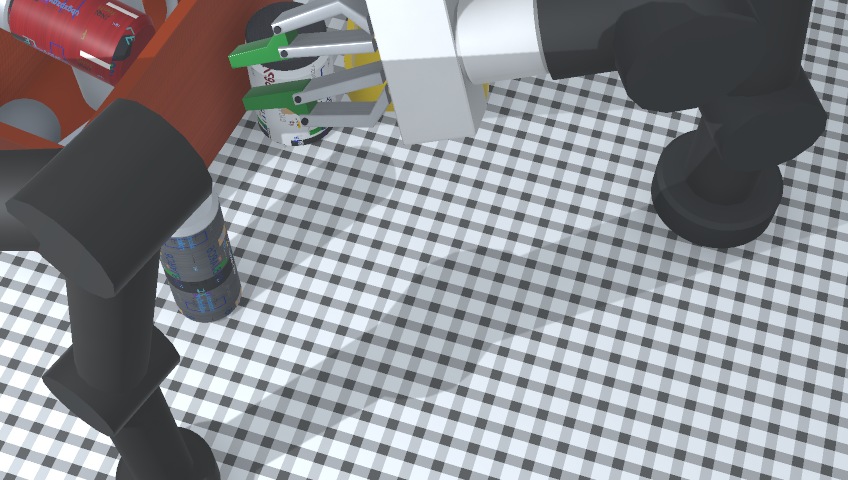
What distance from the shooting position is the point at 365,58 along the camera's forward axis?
3.416 ft

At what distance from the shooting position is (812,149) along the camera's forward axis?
3.254 ft

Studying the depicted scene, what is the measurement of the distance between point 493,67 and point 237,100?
39.3cm

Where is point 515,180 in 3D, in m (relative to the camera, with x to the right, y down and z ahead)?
(0.079, -0.051, 0.972)

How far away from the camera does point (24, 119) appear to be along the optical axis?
0.931 meters

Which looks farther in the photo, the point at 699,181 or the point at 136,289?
the point at 699,181

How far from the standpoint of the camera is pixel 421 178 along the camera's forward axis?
0.973m

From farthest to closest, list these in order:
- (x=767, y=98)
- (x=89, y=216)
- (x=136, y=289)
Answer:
(x=767, y=98) > (x=136, y=289) > (x=89, y=216)

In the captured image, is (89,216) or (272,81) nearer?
(89,216)

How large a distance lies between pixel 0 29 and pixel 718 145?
59.5 centimetres

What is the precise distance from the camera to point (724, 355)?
2.898 ft

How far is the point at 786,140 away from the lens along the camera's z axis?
829 mm

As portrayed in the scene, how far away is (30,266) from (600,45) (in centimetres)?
53.1

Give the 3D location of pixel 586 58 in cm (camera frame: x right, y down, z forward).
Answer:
(9.1, -10.1, 63.1)

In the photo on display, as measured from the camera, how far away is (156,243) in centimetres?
43.4

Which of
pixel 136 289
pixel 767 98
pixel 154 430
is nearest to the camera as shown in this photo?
pixel 136 289

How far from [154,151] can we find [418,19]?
0.844 feet

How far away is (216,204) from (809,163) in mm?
518

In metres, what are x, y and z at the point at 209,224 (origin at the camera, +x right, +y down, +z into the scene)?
(-0.150, -0.011, 0.792)

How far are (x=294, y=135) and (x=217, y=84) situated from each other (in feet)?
0.260

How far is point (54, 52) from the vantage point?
872mm

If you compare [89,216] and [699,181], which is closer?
[89,216]

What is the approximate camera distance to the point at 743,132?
0.808 m
